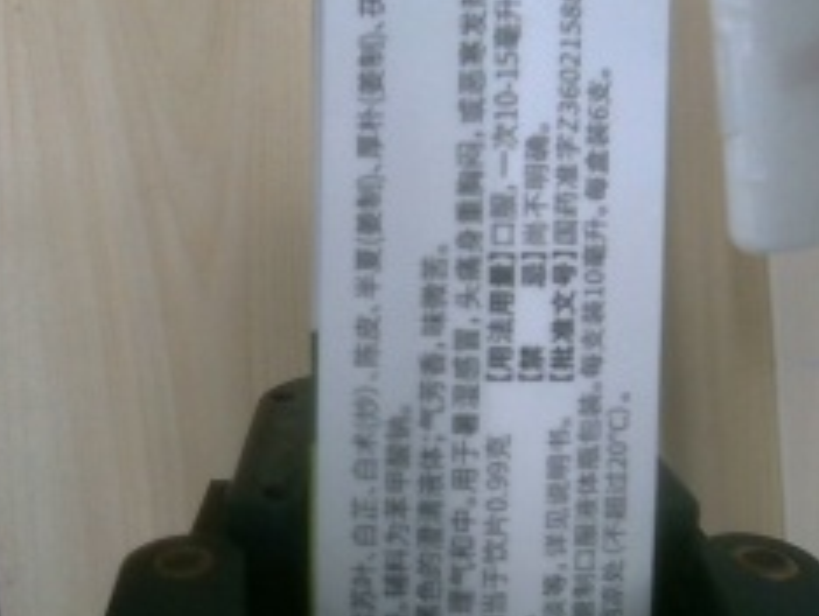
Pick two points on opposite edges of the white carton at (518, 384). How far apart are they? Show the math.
Actual span ≈ 3.2 cm
Opposite edges: (317, 382), (660, 387)
Span in pixels = √((660 − 317)² + (387 − 382)²) = 343 px
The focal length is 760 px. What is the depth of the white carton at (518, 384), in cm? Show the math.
Depth = focal length × actual span ÷ span in pixels = 760 × 3.2 ÷ 343 = 7.1 cm
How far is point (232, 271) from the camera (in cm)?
20.3
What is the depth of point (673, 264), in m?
0.209
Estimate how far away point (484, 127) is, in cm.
6.6
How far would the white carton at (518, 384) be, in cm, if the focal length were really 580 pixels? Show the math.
Depth = focal length × actual span ÷ span in pixels = 580 × 3.2 ÷ 343 = 5.4 cm
